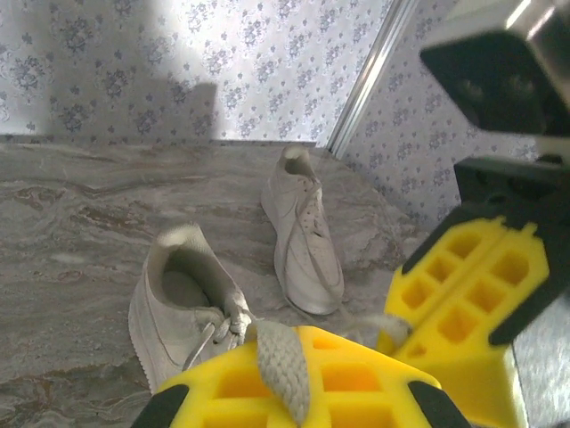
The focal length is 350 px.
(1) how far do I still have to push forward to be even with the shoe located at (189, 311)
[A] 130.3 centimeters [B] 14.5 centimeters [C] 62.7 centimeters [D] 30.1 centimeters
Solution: B
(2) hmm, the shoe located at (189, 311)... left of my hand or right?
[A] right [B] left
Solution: B
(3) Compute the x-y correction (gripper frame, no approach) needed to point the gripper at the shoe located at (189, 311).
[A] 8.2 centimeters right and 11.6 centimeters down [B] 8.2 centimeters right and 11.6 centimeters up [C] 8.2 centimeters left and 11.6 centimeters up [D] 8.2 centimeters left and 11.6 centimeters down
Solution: D
